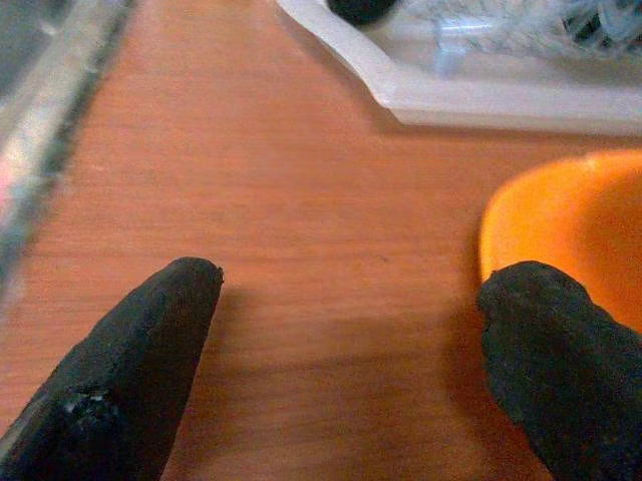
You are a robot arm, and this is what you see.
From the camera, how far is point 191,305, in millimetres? 82 millimetres
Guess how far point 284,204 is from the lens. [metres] 0.154 metres
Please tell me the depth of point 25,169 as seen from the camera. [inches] 5.8 inches
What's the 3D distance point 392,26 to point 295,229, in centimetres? 15.6 centimetres
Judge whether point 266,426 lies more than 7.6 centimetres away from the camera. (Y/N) Y
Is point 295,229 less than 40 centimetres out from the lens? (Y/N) Y
